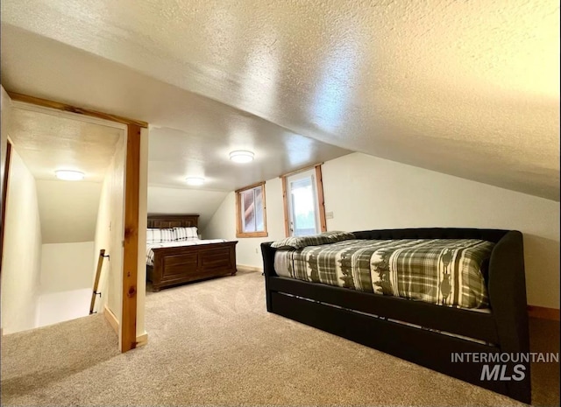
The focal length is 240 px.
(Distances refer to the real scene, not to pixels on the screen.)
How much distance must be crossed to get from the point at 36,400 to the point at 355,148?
105 inches

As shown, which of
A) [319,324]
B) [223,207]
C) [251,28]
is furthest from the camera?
[223,207]

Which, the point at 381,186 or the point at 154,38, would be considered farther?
the point at 381,186

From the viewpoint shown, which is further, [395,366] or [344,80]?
[395,366]

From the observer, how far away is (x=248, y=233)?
5441mm

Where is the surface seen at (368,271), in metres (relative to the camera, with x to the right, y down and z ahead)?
(0.65, 0.50, 1.74)

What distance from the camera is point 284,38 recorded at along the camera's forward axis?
29.8 inches

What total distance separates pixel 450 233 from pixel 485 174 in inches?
45.0

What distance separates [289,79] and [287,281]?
6.05 feet

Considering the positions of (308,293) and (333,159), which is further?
(333,159)

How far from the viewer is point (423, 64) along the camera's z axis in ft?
2.21

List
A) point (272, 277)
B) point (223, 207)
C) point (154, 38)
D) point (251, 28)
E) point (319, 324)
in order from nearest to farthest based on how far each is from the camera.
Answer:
point (251, 28) → point (154, 38) → point (319, 324) → point (272, 277) → point (223, 207)

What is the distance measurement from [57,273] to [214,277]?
270cm

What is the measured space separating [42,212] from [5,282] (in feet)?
8.42

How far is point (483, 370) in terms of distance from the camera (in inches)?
48.6

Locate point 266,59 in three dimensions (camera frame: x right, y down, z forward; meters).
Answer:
(-0.05, -0.55, 0.89)

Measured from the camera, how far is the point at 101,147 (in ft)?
8.16

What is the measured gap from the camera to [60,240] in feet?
14.1

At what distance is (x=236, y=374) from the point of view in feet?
4.81

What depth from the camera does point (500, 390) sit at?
1192 mm

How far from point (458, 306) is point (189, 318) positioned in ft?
7.56

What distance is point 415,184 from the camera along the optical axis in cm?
292

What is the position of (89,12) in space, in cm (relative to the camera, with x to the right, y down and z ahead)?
(-65, -66, 81)
